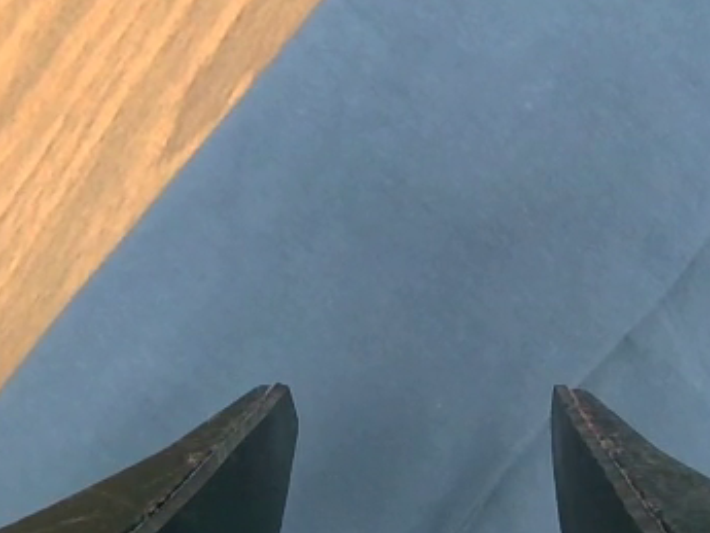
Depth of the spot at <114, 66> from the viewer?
8.5 inches
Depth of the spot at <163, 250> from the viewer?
8.3 inches
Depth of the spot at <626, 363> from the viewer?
7.8 inches
